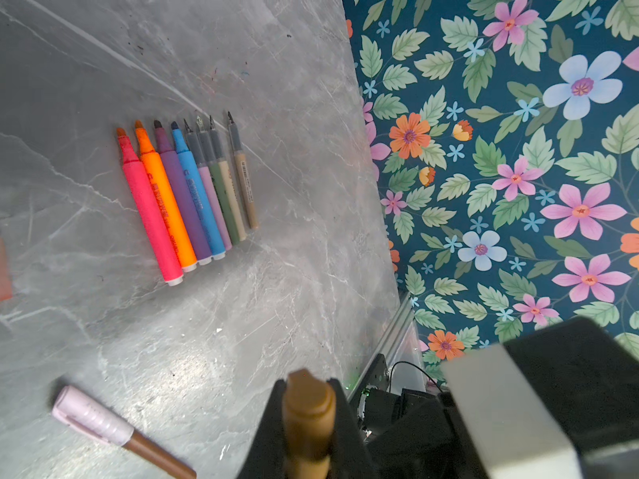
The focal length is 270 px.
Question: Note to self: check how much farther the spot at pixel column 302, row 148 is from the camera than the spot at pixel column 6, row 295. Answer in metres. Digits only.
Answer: 0.247

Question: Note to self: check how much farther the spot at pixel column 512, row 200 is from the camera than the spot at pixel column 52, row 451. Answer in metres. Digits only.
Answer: 0.375

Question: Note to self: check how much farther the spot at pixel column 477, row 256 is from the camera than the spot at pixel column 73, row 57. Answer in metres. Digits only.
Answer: 0.420

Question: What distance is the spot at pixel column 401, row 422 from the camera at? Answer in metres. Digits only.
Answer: 0.149

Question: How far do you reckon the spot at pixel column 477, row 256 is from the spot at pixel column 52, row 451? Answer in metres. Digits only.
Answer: 0.695

